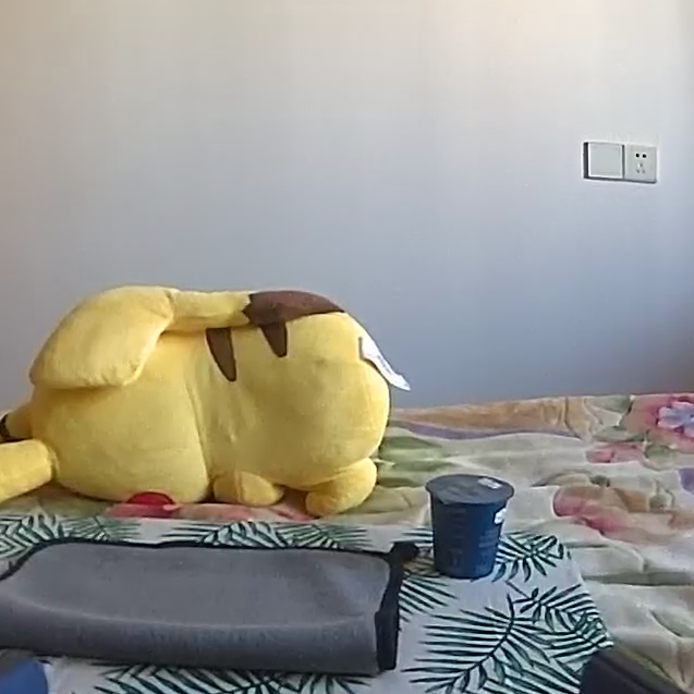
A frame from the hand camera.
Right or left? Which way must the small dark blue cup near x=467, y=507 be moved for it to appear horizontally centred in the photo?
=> left
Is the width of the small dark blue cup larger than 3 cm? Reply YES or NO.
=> YES
